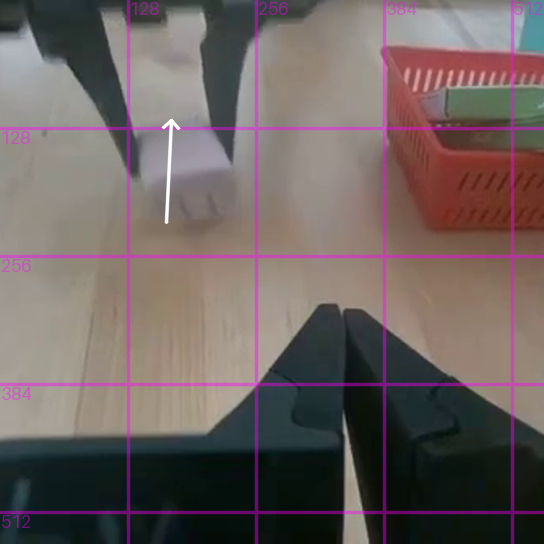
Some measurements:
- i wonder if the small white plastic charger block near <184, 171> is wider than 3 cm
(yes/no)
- Yes.
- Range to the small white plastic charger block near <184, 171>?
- Maybe 24.6 cm.
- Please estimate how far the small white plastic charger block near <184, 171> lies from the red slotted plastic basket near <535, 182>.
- Somewhere around 16.8 cm.
